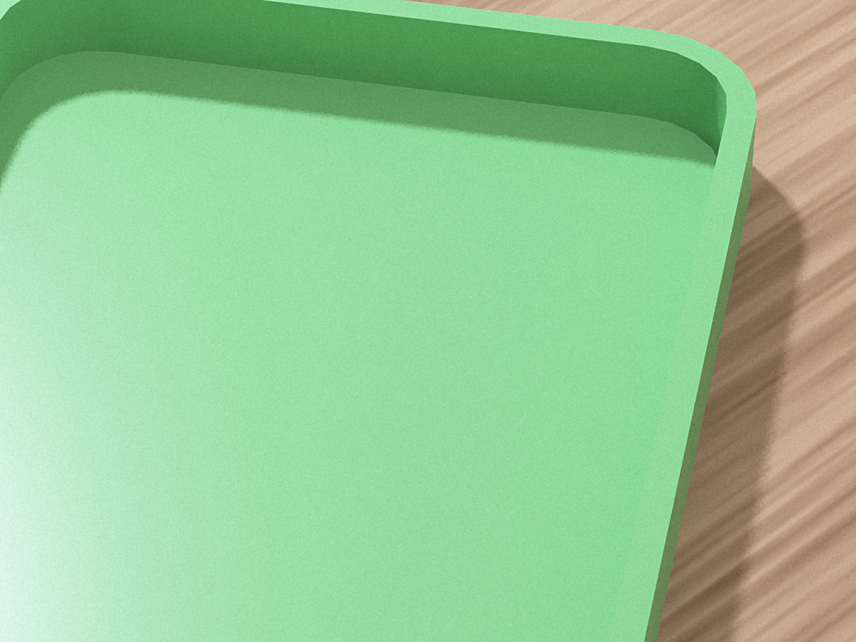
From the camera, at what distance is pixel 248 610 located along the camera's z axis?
84.1cm

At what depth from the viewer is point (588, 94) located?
38.86 inches

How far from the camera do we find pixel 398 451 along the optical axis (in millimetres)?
883

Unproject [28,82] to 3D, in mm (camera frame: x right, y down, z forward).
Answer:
(-113, -67, 999)

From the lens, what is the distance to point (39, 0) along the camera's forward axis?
0.993 m

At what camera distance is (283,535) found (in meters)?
0.860

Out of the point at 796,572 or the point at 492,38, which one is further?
the point at 492,38

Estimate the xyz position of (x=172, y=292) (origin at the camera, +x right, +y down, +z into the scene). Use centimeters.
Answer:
(-6.7, -0.8, 93.0)

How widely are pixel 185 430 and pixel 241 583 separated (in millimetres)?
57

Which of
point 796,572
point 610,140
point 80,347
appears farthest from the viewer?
point 610,140

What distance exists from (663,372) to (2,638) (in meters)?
0.186

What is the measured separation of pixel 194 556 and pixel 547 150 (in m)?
0.183

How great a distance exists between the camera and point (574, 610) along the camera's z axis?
84.1 cm

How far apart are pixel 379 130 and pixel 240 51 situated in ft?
0.162

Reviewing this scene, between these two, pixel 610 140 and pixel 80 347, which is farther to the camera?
pixel 610 140

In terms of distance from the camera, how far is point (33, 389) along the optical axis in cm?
90.0

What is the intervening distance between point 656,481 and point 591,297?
100mm

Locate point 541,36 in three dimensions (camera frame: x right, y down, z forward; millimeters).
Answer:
(31, -79, 977)

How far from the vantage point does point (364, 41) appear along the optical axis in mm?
990

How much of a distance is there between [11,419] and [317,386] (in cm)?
7.8

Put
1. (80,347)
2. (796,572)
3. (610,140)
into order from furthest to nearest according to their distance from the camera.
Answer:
(610,140), (80,347), (796,572)

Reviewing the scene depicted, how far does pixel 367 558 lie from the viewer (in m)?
0.854
